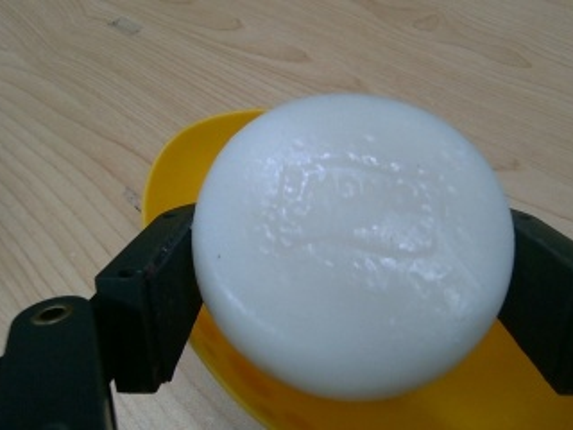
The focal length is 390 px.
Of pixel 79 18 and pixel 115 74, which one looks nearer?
pixel 115 74

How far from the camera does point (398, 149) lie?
0.08 metres

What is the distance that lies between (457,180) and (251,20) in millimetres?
192

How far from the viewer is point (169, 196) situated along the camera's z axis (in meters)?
0.12

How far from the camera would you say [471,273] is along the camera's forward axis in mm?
68

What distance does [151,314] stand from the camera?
69 mm

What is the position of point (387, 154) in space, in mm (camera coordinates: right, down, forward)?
(20, -12, 76)

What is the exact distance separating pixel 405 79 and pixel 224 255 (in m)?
0.16

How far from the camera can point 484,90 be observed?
0.596 ft

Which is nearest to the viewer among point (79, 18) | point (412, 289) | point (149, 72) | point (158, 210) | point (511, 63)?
point (412, 289)

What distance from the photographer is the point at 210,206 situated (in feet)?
0.26

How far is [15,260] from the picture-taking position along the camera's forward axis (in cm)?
17.6

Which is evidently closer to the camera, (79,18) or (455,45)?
(455,45)

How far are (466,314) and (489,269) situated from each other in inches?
0.40

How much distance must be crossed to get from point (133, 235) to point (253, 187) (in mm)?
115

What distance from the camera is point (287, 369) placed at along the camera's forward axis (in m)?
0.07

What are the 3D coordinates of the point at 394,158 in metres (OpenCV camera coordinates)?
(0.021, -0.011, 0.076)

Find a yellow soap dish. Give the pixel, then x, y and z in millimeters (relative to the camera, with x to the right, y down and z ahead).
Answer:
(188, 162), at (-28, -15, 115)
